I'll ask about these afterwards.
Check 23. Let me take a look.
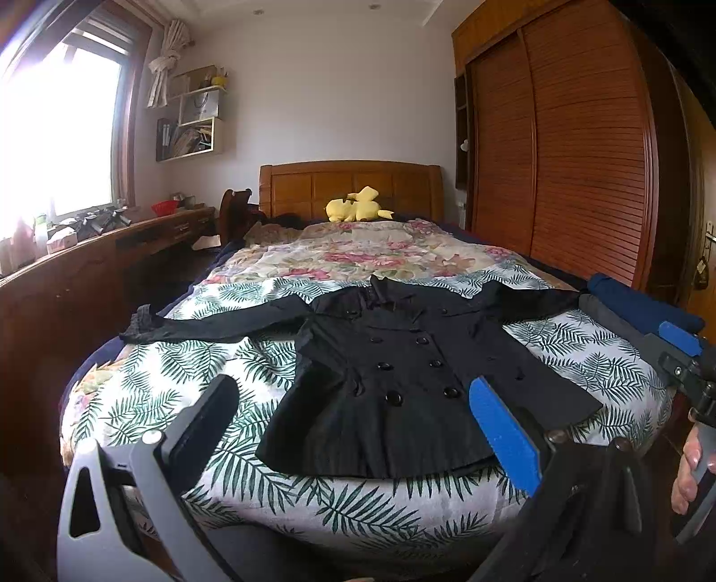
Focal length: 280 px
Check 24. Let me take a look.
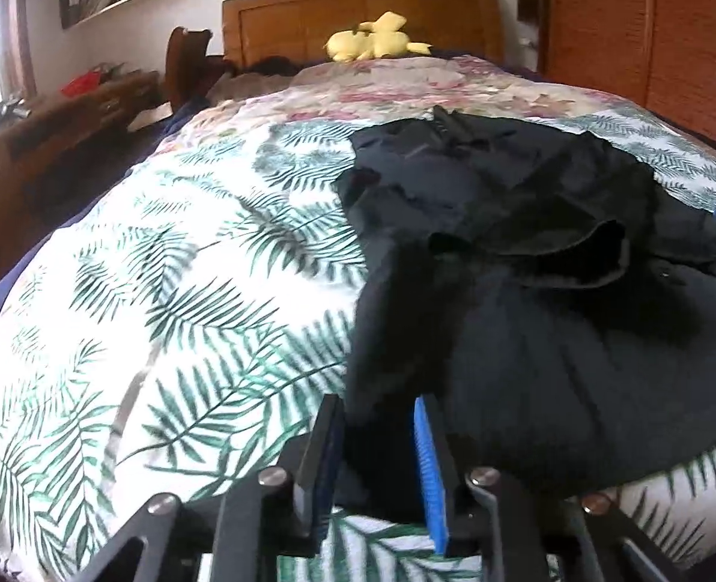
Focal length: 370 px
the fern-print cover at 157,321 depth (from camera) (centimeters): 24
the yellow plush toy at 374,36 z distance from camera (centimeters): 147
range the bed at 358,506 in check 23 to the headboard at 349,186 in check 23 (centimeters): 210
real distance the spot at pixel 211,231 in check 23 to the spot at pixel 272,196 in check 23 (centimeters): 55
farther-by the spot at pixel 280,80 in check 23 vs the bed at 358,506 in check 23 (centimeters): 147
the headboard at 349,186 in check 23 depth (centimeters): 203
